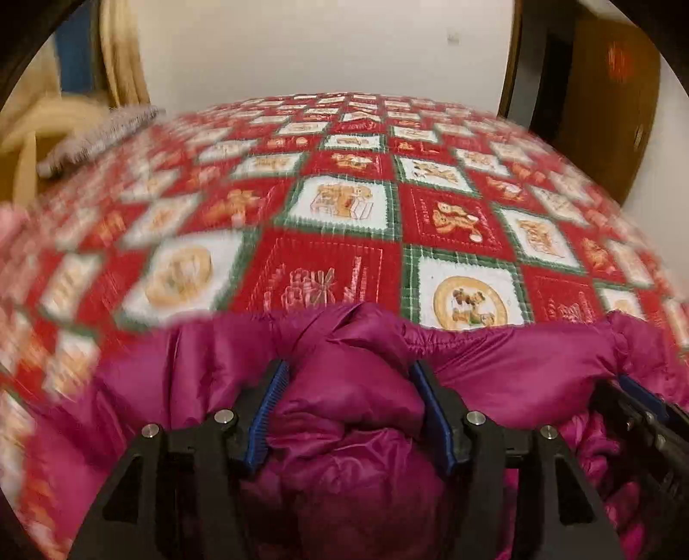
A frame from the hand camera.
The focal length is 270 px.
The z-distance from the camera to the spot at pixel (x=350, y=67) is 1173 mm.
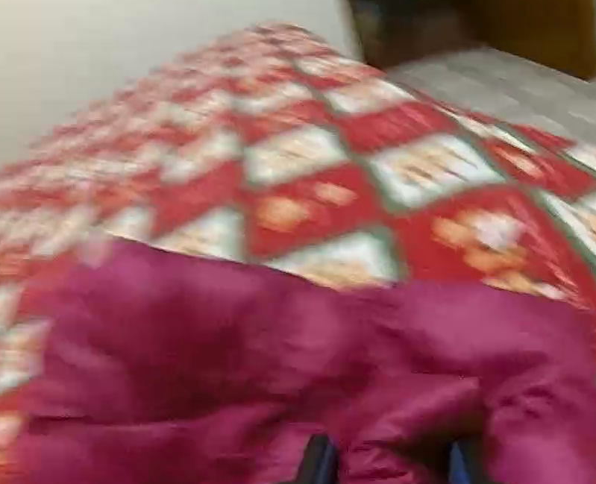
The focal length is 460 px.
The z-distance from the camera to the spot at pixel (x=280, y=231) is 314 mm.
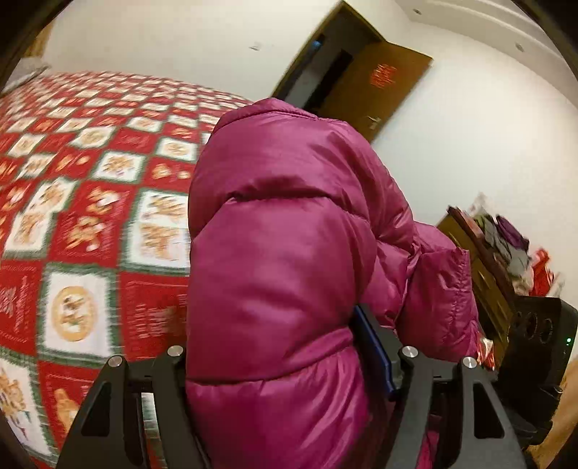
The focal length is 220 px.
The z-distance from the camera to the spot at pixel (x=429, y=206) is 1736 mm.
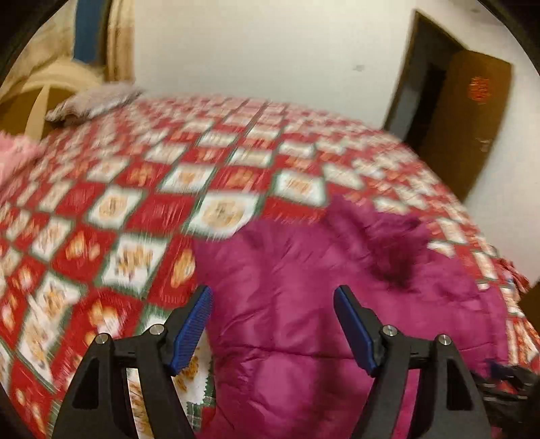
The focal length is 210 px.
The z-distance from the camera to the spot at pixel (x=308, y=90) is 1564 mm.
